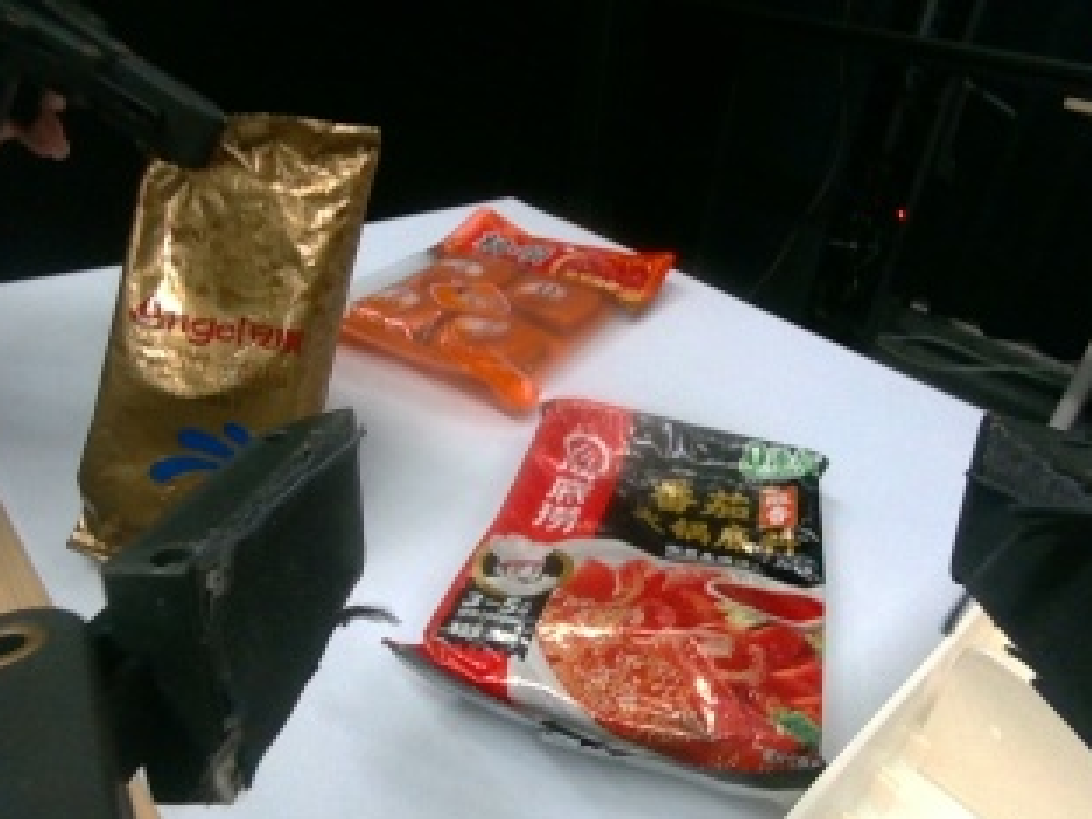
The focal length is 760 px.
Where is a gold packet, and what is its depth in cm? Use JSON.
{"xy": [243, 253], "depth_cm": 29.3}
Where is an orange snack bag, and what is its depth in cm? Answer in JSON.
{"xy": [495, 302], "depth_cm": 51.5}
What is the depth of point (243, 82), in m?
1.129
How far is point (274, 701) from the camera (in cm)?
7.4
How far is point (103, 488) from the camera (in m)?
0.301
